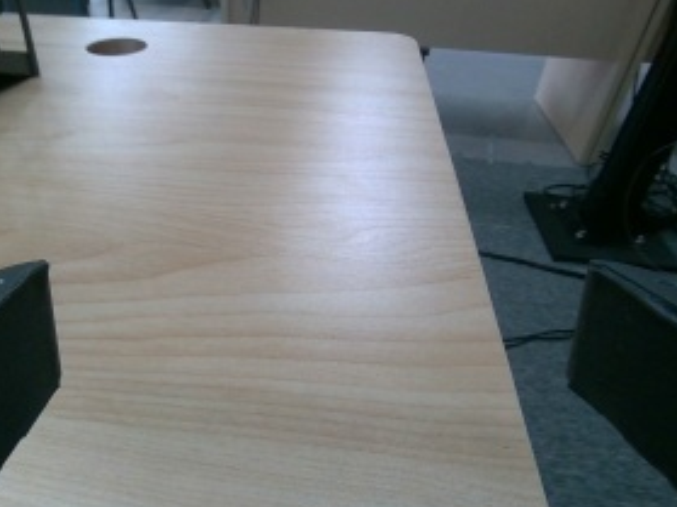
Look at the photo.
Need depth of the spot at pixel 217,112 from the camera. Measure in centimetres. A rough figure will do. Digits only.

32

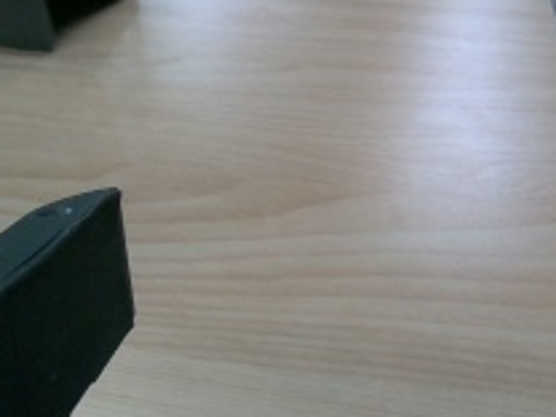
Need depth of the spot at pixel 177,260 from the camera. Measure in centimetres. A rough figure will do. Digits only.

21

